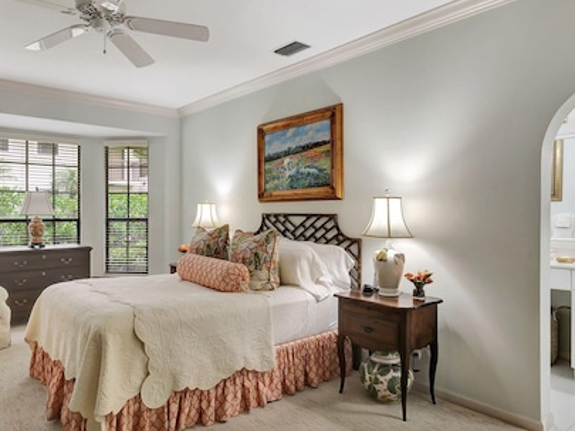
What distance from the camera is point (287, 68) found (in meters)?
4.50

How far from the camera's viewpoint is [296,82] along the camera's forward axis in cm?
453

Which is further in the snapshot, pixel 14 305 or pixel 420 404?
pixel 14 305

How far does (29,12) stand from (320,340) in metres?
3.32

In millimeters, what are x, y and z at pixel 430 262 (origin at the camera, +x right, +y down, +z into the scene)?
(1092, 365, 3447)

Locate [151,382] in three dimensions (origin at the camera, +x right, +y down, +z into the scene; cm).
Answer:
(-81, 99, 253)

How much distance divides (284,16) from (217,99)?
7.82 ft

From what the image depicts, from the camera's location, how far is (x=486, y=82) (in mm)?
3119

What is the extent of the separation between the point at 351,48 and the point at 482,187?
167 centimetres

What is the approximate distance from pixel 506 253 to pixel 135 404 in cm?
257

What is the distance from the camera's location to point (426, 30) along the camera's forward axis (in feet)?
11.2

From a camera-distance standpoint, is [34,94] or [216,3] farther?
[34,94]

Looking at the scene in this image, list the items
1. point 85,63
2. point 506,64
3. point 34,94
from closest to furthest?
point 506,64 < point 85,63 < point 34,94

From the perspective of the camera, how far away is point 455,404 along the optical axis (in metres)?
3.26

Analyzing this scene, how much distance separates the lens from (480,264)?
316cm

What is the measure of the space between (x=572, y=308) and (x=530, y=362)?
1.20 meters

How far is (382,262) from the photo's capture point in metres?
3.28

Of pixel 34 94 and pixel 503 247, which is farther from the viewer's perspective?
pixel 34 94

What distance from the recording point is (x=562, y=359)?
13.8 feet

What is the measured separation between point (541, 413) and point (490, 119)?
1930 millimetres

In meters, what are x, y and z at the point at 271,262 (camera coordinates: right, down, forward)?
(-0.13, 0.38, 3.52)

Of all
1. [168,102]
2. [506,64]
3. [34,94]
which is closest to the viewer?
[506,64]

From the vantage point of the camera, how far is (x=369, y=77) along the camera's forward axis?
3.83 metres
